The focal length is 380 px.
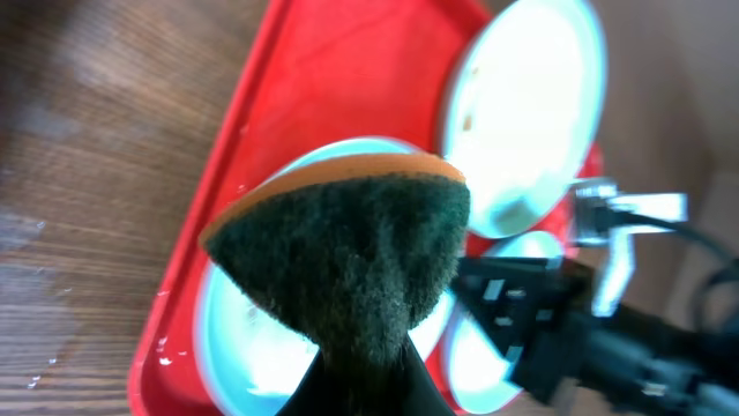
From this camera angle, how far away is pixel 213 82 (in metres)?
0.172

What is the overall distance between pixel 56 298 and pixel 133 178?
2.28 inches

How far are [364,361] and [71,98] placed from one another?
0.504 ft

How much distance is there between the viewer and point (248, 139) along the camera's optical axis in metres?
0.185

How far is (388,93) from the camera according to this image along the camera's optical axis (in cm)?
23.1

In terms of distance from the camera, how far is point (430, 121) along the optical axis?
25.8 centimetres

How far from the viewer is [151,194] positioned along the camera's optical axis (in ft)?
0.547

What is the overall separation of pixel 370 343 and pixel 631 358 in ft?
0.666

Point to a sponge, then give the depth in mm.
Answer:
(348, 247), 74 mm

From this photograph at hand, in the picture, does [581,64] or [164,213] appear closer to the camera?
[164,213]

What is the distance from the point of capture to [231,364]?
0.655 ft

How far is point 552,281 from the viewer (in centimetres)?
22.4

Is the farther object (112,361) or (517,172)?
(517,172)

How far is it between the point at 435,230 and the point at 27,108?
15.6 cm

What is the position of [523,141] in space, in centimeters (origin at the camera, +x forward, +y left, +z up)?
(31.8, -13.0, 5.8)

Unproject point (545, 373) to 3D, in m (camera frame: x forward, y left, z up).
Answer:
(0.208, -0.098, -0.092)

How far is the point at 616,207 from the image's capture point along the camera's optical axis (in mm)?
204
